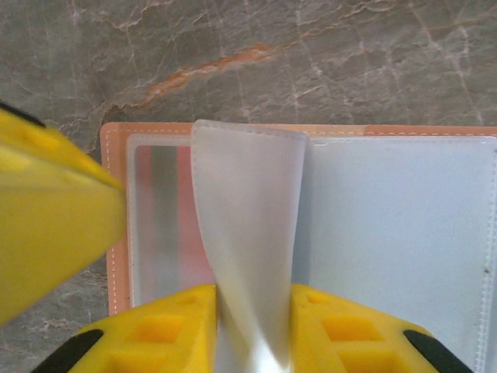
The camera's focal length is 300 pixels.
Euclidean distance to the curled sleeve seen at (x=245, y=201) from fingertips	3 centimetres
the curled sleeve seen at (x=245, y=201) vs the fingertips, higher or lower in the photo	higher
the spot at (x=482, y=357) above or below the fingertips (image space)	below
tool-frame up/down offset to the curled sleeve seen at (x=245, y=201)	up by 2 centimetres
